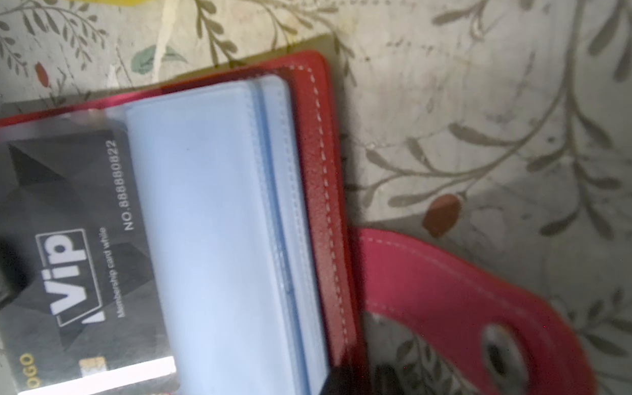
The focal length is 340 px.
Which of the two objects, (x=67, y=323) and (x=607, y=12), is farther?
(x=67, y=323)

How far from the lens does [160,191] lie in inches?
3.96

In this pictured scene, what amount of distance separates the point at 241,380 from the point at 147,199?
0.178 ft

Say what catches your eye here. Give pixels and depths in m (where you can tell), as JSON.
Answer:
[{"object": "bluish clear sleeve", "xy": [209, 235]}, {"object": "snap strap", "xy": [462, 314], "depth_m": 0.075}]

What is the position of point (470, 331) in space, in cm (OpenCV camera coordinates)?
(3.6, 2.9, 7.5)

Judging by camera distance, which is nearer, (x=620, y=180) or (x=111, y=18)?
(x=620, y=180)

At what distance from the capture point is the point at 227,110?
0.083 metres

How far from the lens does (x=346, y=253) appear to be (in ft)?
0.278

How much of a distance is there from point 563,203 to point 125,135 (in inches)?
4.46

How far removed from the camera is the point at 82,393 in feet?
0.404

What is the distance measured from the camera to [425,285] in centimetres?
7.9

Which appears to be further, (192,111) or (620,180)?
(192,111)

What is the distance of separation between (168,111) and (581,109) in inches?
3.70

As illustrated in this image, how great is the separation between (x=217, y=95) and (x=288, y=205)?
29mm

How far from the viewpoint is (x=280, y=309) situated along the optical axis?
3.47 inches

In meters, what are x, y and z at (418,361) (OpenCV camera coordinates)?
(0.027, 0.040, 0.088)

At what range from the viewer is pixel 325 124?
8.0 centimetres

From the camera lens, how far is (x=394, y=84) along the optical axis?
0.077 meters
